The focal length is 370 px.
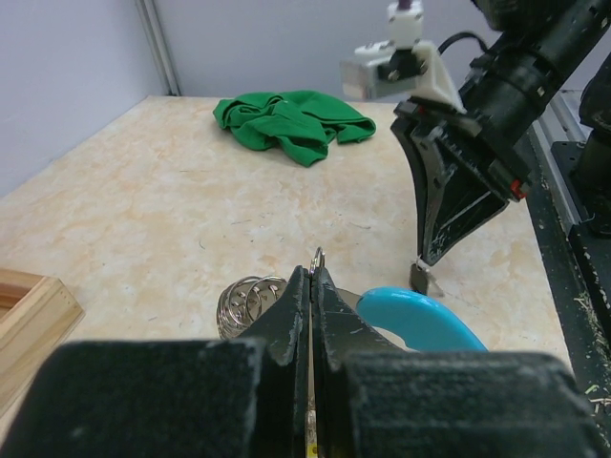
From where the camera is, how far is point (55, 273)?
0.407 meters

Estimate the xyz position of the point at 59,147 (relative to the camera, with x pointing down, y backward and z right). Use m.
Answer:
(-0.137, -0.617, -0.419)

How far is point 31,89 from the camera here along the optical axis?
56.0 cm

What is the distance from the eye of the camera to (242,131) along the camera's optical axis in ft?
1.905

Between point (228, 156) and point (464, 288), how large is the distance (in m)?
0.392

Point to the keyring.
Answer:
(419, 279)

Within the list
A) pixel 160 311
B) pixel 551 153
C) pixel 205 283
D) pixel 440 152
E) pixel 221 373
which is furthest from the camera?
pixel 551 153

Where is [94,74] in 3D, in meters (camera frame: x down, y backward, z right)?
(-0.279, -0.666, -0.391)

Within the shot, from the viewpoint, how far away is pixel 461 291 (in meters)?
0.352

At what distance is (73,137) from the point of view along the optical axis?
63.9cm

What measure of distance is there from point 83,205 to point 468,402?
0.574 metres

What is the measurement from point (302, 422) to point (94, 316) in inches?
14.35

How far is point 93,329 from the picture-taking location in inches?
13.64

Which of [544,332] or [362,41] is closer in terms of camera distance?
[544,332]

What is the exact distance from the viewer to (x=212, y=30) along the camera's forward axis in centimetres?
75.5

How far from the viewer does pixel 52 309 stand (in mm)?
322

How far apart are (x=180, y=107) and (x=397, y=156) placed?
455mm

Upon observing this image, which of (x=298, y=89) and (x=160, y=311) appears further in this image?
(x=298, y=89)
